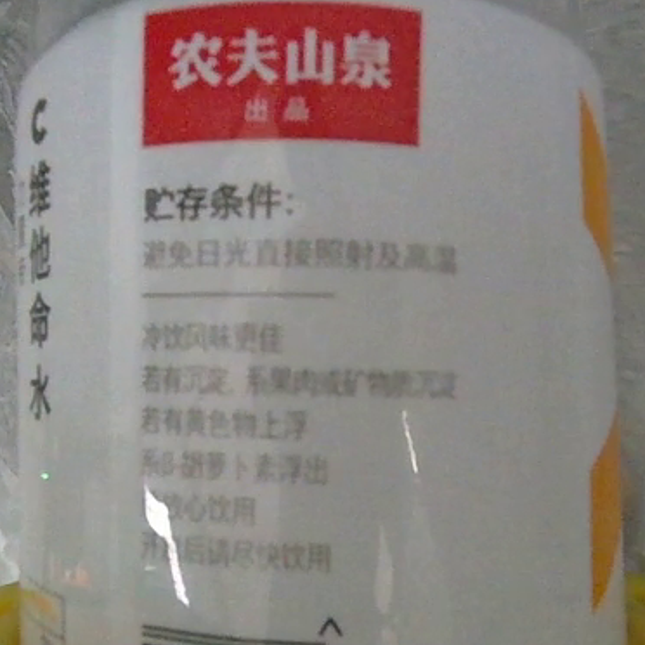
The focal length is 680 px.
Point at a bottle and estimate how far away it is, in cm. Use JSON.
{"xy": [321, 439], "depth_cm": 5.5}
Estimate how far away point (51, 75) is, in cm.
6.3
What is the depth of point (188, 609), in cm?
5.6
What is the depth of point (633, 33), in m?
0.12
